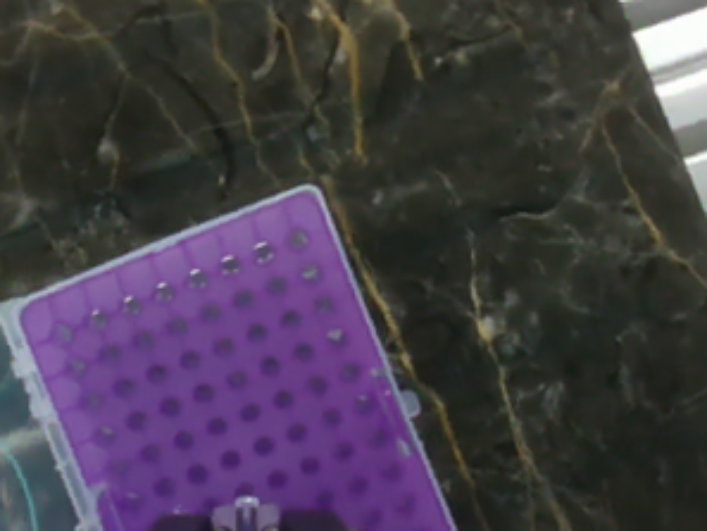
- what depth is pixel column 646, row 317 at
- ~12.7 inches
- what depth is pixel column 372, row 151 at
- ~12.2 inches
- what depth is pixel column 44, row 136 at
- ~11.8 inches
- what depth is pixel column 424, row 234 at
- ~12.4 inches
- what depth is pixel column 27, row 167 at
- ~11.8 inches
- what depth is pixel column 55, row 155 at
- ~11.8 inches
